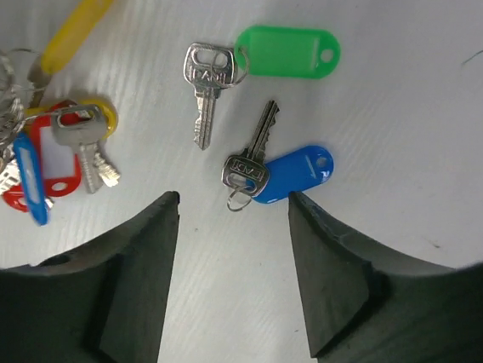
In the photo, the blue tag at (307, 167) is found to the right of the gripper.
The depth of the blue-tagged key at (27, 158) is seven inches.
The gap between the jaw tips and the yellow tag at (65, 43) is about four inches.
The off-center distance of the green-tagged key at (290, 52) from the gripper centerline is one inch right.
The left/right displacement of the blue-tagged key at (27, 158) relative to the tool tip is four inches left.
